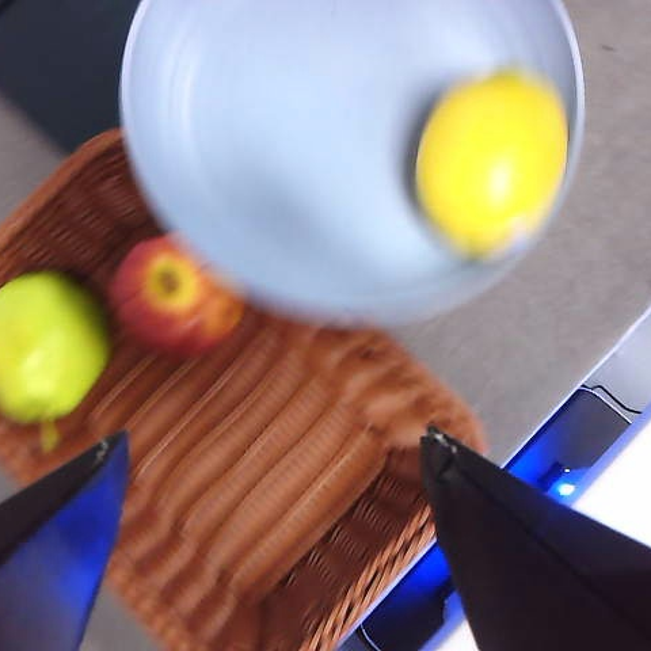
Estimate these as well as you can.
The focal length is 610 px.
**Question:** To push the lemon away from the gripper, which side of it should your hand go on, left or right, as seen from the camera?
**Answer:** left

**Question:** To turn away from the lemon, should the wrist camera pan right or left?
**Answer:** left

